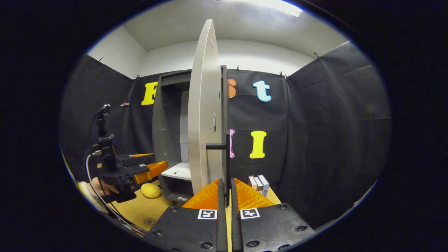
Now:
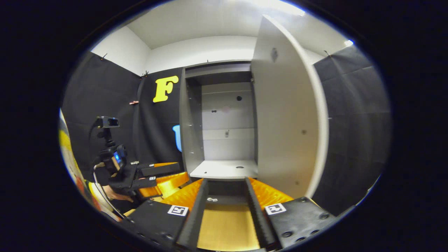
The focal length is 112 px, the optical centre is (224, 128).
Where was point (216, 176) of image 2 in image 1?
[184, 177]
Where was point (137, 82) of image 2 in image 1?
[128, 85]
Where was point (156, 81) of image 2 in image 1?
[146, 85]
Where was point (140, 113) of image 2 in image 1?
[129, 115]
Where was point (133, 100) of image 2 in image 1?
[124, 102]
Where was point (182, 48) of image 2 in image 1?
[174, 52]
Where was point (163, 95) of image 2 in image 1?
[150, 99]
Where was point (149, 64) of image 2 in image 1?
[143, 67]
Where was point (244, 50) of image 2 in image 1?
[233, 55]
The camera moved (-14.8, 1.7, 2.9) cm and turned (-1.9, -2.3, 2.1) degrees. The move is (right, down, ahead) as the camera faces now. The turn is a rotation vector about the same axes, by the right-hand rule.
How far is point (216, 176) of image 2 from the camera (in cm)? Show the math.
In image 1: (184, 177)
Lens distortion: too large to triangulate
Depth ~ 46.0 cm
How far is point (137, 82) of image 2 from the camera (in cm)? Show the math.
In image 1: (128, 85)
Lens distortion: too large to triangulate
Depth ~ 93.7 cm
